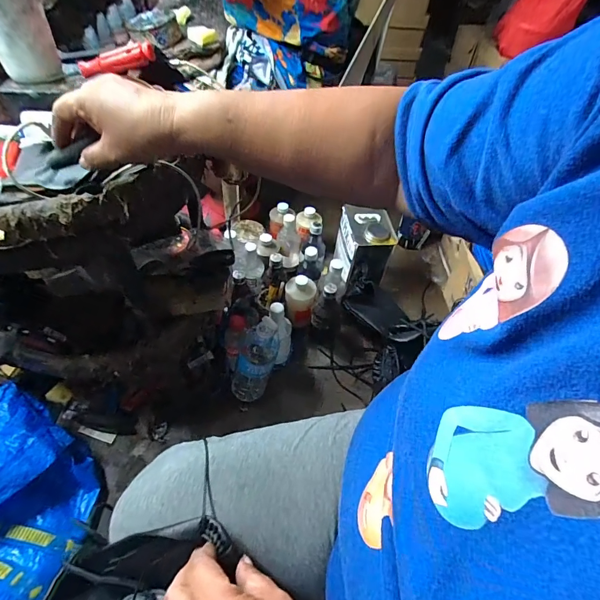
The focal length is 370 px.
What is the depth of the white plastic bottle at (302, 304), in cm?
93.1
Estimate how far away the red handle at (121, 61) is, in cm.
44.9
